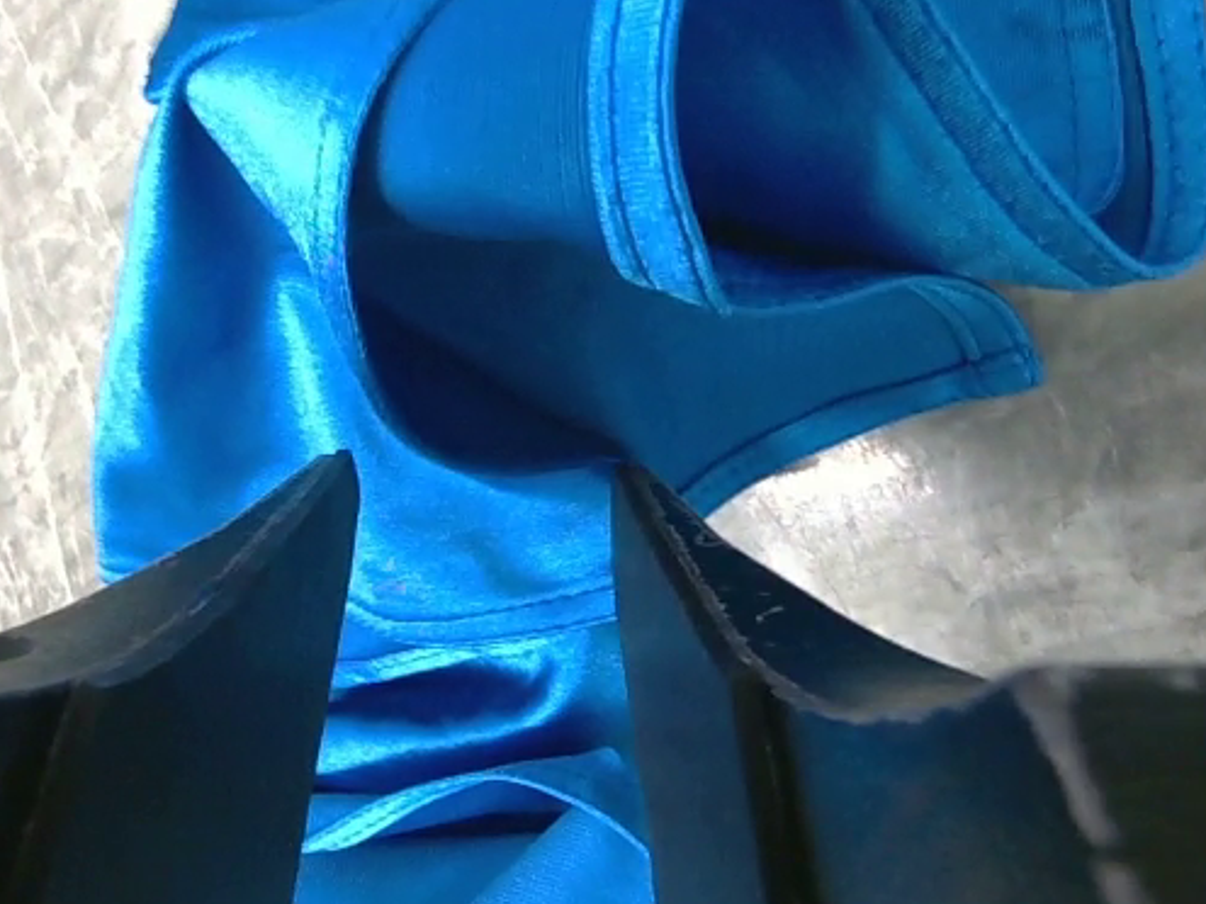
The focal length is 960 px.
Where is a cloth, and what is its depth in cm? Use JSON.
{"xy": [611, 120], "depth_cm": 8.3}
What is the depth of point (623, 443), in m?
0.151
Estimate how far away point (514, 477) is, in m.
0.142
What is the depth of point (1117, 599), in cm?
15.5
